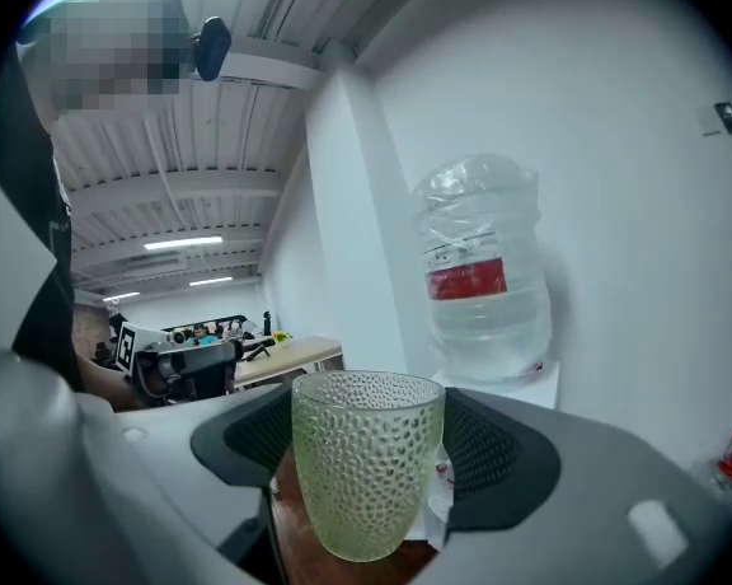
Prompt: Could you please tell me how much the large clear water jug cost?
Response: I'm sorry, but the price of the water jug can't be told from the photo.

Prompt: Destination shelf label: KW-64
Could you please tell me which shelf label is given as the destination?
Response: The destination shelf label is KW-64.

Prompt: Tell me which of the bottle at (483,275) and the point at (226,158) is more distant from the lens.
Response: point at (226,158)

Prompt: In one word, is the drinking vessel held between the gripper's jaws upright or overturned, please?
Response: Upright

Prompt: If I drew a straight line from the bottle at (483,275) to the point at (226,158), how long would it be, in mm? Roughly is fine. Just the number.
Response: 3034

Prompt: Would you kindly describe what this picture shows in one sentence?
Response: A gripper holds a pale green textured cup in a white-walled room, with a large clear water jug on the right and a person with a blurred face on the left.

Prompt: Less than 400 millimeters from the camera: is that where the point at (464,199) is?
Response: Yes

